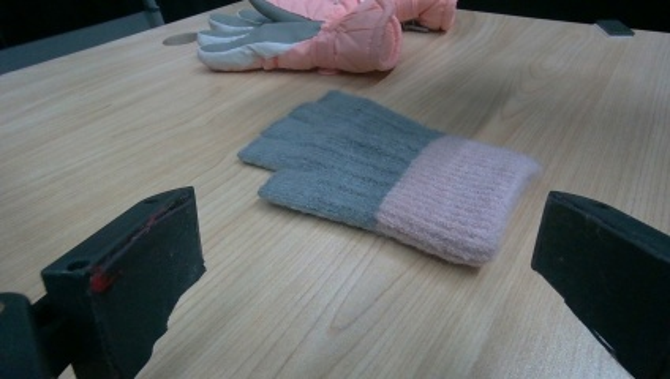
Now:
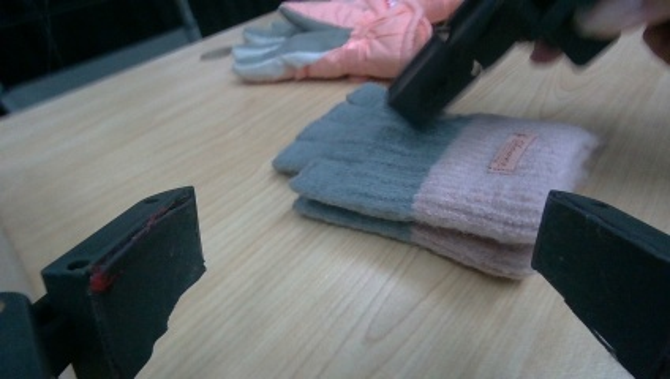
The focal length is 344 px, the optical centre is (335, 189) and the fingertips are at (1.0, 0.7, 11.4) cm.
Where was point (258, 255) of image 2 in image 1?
[222, 245]
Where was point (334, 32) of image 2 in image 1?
[304, 24]
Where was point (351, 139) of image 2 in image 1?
[318, 143]
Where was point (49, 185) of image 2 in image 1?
out of view
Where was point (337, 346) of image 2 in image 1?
[302, 336]
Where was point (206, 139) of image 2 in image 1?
[168, 126]
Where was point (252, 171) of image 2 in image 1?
[216, 161]
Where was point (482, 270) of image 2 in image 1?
[444, 258]
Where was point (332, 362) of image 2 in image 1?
[296, 352]
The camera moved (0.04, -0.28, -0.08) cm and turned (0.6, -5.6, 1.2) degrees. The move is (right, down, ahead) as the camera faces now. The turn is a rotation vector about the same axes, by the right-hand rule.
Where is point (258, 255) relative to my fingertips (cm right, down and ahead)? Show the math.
In image 1: (222, 245)
Lens distortion: small
Corrected for the turn = (222, 245) rotated by (-0.6, 5.6, -1.2) degrees = (259, 249)
Shift in y = 249 - 255 = -6 px, too small to triangulate
Estimated depth ≈ 17.2 cm
Right of the camera = (x - centre x) · depth / focal length = (258 - 335) · 17.2 / 344 = -3.8 cm
Down from the camera = (y - centre y) · depth / focal length = (255 - 189) · 17.2 / 344 = 3.3 cm
From the fingertips = (right, down, depth) - fingertips = (-3.8, 3.3, 17.2) - (1.0, 0.7, 11.4) = (-4.8, 2.6, 5.8) cm
Would closing now pinch that exact spot? no
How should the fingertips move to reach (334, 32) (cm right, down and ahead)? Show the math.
In image 1: (304, 24)
Lens distortion: small
Corrected for the turn = (304, 24) rotated by (-0.6, 5.6, -1.2) degrees = (334, 29)
Shift in y = 29 - 32 = -3 px, too small to triangulate
Estimated depth ≈ 31.1 cm
Right of the camera = (x - centre x) · depth / focal length = (334 - 335) · 31.1 / 344 = -0.1 cm
Down from the camera = (y - centre y) · depth / focal length = (32 - 189) · 31.1 / 344 = -14.2 cm
From the fingertips = (right, down, depth) - fingertips = (-0.1, -14.2, 31.1) - (1.0, 0.7, 11.4) = (-1.1, -14.9, 19.7) cm
Would closing now pinch that exact spot? no
